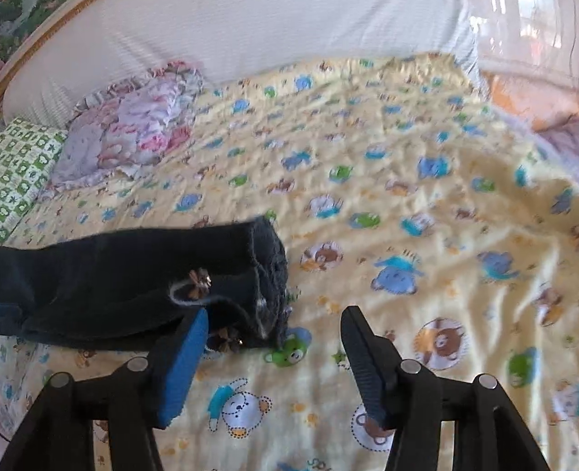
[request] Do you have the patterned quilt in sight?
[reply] yes
